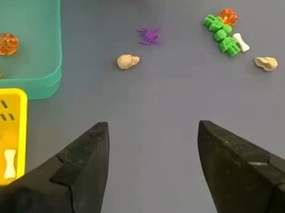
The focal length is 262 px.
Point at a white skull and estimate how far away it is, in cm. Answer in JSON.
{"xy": [127, 61], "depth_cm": 27.5}
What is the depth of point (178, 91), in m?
0.284
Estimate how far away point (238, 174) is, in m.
0.075
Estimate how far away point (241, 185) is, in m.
0.073
